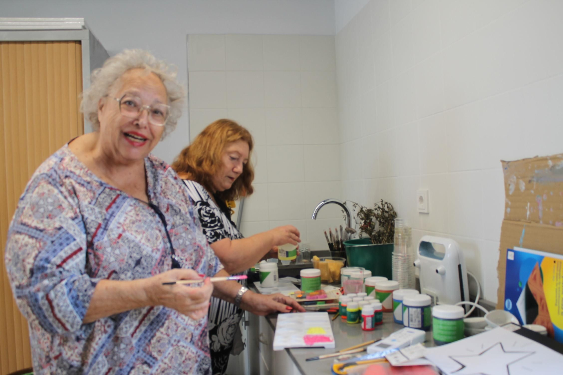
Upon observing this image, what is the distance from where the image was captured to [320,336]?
3.88 feet

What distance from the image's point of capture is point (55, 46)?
219 cm

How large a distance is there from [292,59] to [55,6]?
1.47 m

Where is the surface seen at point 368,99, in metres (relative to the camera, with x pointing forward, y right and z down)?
(2.31, 0.47, -0.47)

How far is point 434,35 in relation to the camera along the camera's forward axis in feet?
5.40

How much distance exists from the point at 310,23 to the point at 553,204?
215 cm

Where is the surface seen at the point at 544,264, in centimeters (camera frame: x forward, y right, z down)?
(108, 65, 19)

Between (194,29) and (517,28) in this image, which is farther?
(194,29)

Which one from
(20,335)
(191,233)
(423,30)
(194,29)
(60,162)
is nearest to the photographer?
(60,162)

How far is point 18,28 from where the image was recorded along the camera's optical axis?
84.7 inches

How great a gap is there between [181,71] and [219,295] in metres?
1.72

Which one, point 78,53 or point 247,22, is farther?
point 247,22

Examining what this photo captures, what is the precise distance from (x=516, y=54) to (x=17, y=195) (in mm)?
2225

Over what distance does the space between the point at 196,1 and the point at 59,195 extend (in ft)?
7.20

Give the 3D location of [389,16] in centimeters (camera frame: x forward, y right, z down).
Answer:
(204, 50, -80)

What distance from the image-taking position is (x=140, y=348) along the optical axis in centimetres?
103

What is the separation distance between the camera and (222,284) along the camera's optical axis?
1.46 metres

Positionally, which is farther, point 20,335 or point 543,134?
point 20,335

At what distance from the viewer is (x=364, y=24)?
7.73 feet

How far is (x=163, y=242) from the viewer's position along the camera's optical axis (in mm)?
1098

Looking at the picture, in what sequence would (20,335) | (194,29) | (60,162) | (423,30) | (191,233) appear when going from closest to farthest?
(60,162), (191,233), (423,30), (20,335), (194,29)

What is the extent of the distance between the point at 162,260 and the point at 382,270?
1.00 metres

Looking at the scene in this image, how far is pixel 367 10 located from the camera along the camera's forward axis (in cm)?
230
